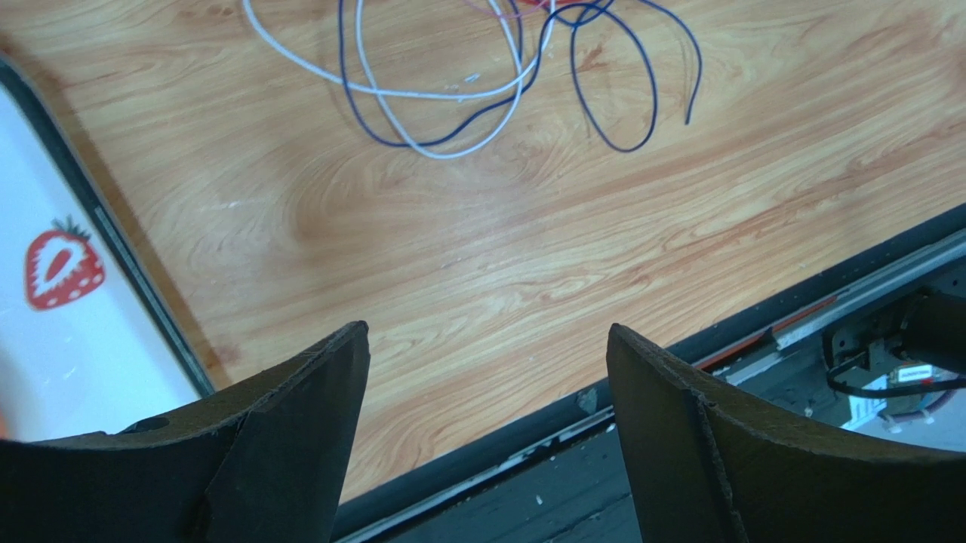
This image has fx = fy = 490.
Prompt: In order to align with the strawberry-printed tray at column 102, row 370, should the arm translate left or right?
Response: Going by the photo, left.

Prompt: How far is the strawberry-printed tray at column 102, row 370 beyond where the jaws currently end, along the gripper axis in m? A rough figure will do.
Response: 0.03 m more.

